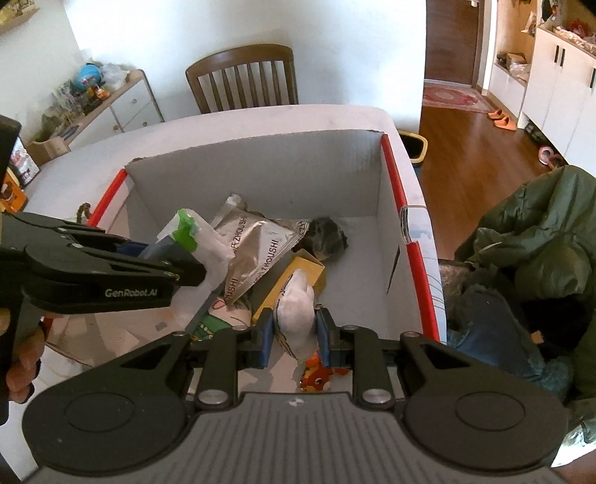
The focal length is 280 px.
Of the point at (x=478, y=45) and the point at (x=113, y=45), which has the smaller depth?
The point at (x=113, y=45).

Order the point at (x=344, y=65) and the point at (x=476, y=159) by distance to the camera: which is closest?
The point at (x=344, y=65).

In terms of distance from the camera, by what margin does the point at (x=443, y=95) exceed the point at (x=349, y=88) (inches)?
Approx. 35.9 in.

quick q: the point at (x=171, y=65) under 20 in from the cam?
No.

